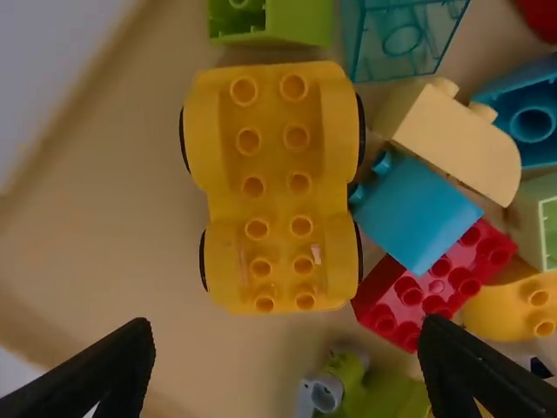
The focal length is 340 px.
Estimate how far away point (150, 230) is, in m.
0.151
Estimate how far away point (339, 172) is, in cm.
11.5
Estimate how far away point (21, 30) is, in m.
0.126
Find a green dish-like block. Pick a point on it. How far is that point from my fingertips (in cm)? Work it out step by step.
Where the fingertips would meet: at (287, 335), depth ≈ 9.5 cm
Green dish-like block: at (264, 22), depth ≈ 10.7 cm
Forward = object depth - fingertip depth = 10.7 - 9.5 = 1.2 cm
Right of the fingertips ≈ -0.7 cm
Down from the fingertips ≈ -9.5 cm
Total distance = √(forward² + right² + down²) = √(1.2² + (-0.7)² + (-9.5)²) = 9.6 cm
